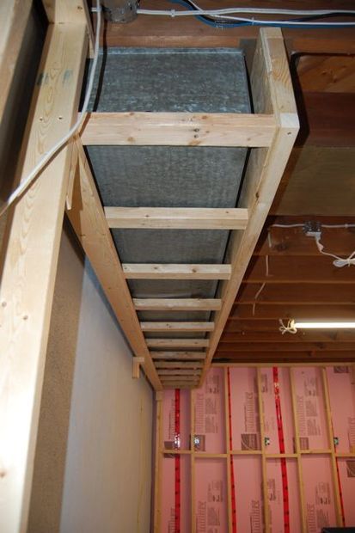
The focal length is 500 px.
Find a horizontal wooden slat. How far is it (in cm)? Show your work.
Position in the image: (179, 128)
Edge pixels: (82, 128), (275, 128)
Size in pixels = 275 - 82 = 193 px
Real size ~ 58.0 cm
Distance = focal length * real size / size in pixels = 500 * 58.0 / 193 = 150.3 cm
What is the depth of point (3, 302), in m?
1.209
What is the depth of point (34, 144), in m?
1.358
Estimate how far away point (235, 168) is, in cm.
177.1
